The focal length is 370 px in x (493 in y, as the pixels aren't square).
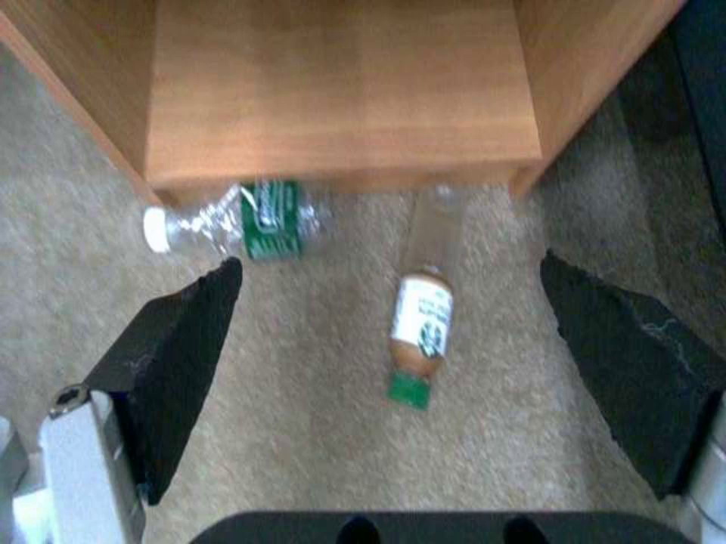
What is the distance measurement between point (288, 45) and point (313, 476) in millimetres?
323

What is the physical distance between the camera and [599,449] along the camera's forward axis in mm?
377

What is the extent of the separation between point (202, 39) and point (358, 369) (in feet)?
0.970

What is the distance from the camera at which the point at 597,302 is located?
9.8cm

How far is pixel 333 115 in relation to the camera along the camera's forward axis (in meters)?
0.356

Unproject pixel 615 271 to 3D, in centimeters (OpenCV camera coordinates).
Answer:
(28.9, -0.1, 41.8)

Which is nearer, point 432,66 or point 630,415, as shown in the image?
point 630,415

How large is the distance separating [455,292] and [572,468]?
17.7 cm

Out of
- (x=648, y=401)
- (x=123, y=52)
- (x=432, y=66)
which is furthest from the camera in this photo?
(x=432, y=66)

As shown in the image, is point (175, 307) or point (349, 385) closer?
point (175, 307)

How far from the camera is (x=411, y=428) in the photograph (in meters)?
0.371

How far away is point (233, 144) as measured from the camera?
1.127 feet

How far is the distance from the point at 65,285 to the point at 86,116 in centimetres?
19.7

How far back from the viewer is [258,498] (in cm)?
35.0

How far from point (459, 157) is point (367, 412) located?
210 millimetres

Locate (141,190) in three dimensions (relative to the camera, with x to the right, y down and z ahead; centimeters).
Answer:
(-20.8, -5.9, 34.2)

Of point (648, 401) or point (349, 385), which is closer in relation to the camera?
point (648, 401)

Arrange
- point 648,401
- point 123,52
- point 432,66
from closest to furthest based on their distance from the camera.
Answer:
point 648,401 → point 123,52 → point 432,66

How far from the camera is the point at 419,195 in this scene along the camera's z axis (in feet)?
1.305

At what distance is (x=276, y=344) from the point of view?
380mm

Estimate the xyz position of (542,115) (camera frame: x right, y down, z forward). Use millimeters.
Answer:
(174, -115, 355)

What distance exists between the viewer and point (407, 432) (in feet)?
1.213

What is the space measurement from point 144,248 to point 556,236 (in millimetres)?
460
